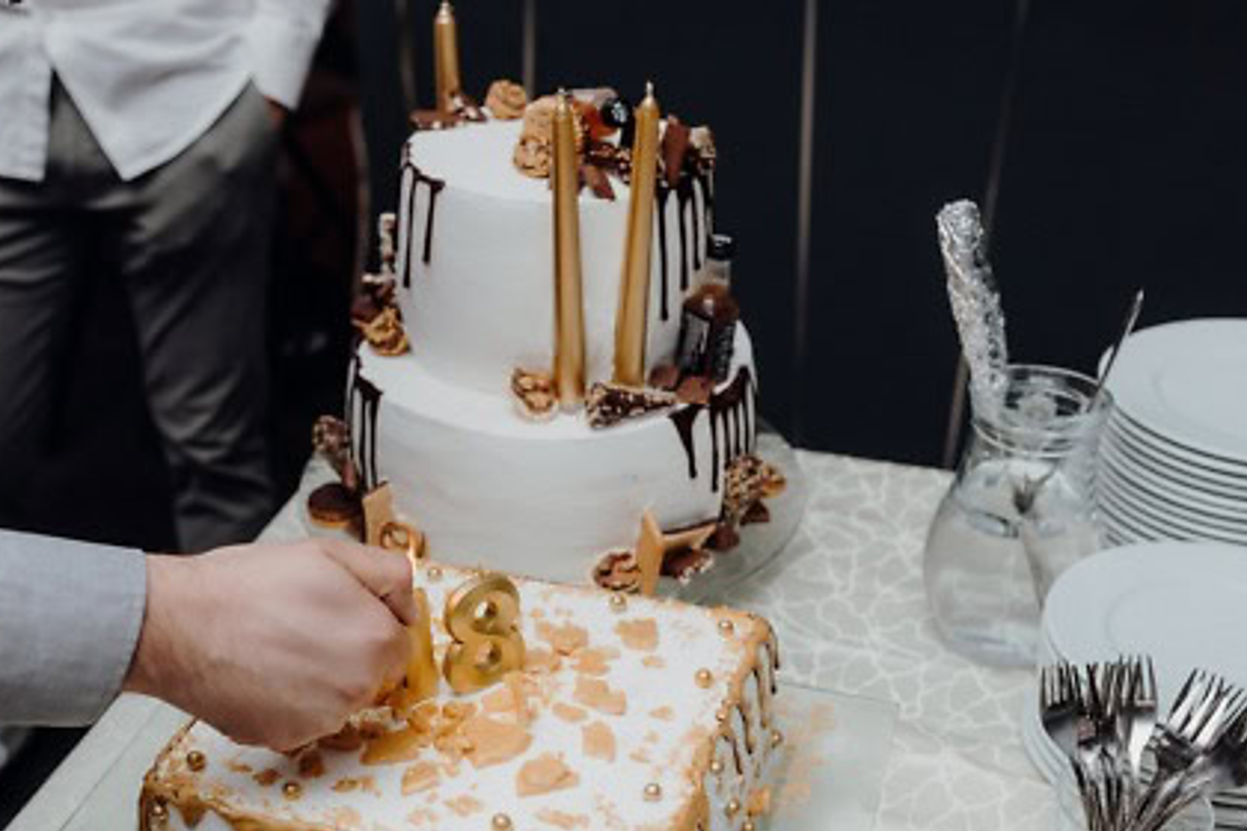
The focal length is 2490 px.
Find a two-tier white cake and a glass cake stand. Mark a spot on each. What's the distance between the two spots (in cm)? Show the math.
Two-tier white cake: at (500, 333), depth ≈ 162.5 cm
Glass cake stand: at (705, 583), depth ≈ 171.1 cm
Difference in the image plane ≈ 21.6 cm
Depth difference = 171.1 - 162.5 = 8.6 cm
Straight-line distance = √(difference in the image plane² + depth difference²) = √(21.6² + 8.6²) = 23.2 cm
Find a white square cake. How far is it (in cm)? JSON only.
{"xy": [497, 820], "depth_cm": 136.2}
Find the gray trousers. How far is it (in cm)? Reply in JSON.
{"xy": [37, 283], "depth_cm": 216.5}
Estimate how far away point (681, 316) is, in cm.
165.8
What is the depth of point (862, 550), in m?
1.785
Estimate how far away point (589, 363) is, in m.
1.630
